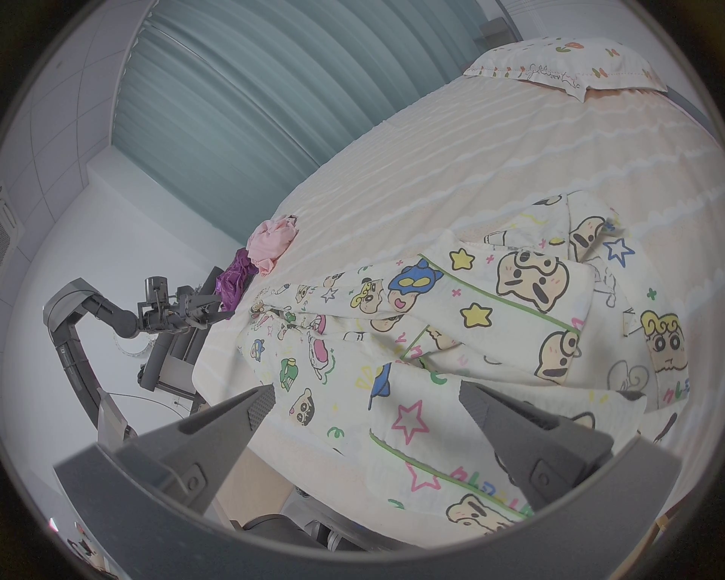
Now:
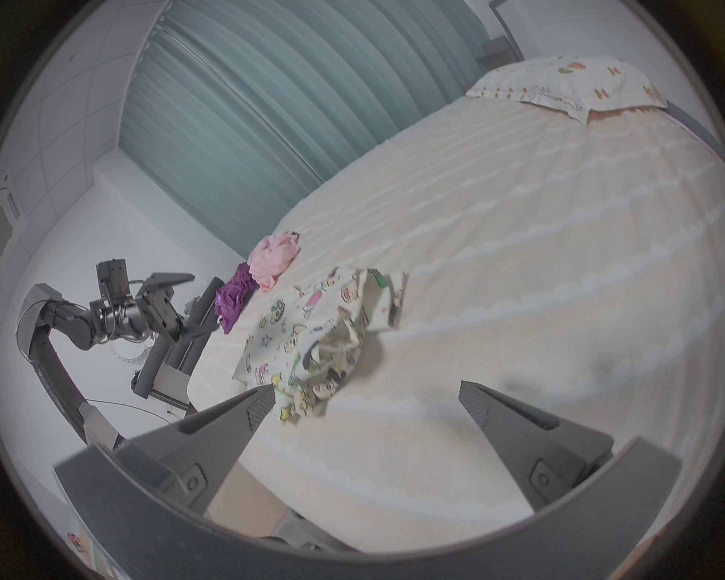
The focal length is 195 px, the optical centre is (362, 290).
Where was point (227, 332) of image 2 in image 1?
[228, 317]
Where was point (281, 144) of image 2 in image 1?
[276, 129]
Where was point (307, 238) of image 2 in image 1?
[305, 220]
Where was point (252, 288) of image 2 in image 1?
[251, 273]
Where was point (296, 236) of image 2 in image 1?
[293, 219]
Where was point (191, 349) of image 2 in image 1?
[195, 339]
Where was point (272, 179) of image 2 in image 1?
[268, 165]
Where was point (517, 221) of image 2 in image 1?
[513, 191]
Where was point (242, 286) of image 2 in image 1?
[242, 271]
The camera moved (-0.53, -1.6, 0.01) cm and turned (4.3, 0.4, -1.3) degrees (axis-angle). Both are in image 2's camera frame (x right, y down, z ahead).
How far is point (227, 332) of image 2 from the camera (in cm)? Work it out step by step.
Same point in image 1: (228, 317)
Lens distortion: too large to triangulate
Depth: about 64.4 cm
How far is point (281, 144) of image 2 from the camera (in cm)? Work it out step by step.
Same point in image 1: (276, 129)
Lens distortion: too large to triangulate
Depth: about 128.8 cm
